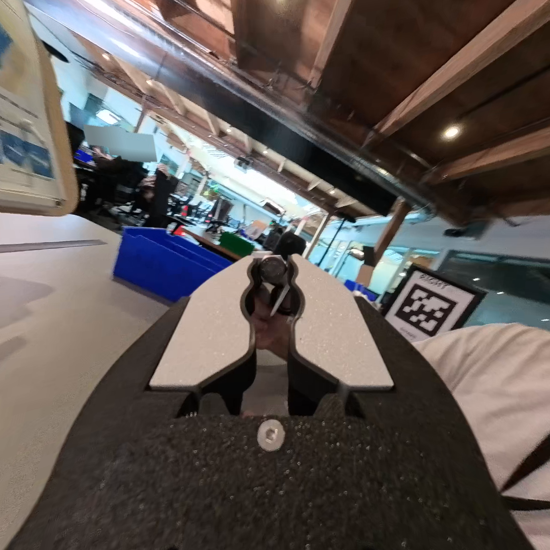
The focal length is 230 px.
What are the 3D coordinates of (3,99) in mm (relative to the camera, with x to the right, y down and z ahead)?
(-288, -186, 245)

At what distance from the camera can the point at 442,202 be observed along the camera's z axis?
12.899ft

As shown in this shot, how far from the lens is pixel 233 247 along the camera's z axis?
1882 mm

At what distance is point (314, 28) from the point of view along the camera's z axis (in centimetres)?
265.9

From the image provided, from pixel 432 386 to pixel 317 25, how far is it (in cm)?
387.0

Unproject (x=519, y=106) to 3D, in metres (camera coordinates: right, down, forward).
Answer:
(2.576, -1.768, 2.428)

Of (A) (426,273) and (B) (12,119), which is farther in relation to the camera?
(A) (426,273)

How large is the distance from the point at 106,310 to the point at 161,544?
403mm

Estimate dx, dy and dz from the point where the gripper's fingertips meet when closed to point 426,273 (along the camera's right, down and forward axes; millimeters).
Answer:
(576, 6, 734)

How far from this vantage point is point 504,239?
349.4 centimetres

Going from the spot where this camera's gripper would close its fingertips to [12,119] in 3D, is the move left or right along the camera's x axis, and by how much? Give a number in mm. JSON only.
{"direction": "left", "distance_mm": 287}

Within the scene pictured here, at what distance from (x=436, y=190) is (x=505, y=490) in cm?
470.3

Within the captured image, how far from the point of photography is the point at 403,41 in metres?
2.362

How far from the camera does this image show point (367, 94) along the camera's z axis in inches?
124.06

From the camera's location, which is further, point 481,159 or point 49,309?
point 481,159

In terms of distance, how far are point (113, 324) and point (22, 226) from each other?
14.45 inches

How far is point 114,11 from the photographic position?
3.188 metres

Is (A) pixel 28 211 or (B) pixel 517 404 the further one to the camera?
(B) pixel 517 404

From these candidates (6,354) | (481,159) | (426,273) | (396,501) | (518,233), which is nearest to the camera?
(396,501)

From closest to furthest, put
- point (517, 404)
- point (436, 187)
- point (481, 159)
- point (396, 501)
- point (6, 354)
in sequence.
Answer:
point (396, 501), point (6, 354), point (517, 404), point (481, 159), point (436, 187)

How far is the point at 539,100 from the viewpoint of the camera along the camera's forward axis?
2298mm

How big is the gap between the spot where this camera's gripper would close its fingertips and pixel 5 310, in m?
0.338

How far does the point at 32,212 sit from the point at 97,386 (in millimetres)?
327

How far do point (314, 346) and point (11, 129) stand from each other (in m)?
0.393

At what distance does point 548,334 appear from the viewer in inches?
14.50

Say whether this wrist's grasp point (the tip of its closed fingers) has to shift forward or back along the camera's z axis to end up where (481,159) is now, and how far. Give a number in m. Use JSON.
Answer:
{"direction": "forward", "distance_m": 2.848}

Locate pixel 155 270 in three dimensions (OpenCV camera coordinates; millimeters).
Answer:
(-246, -10, 475)
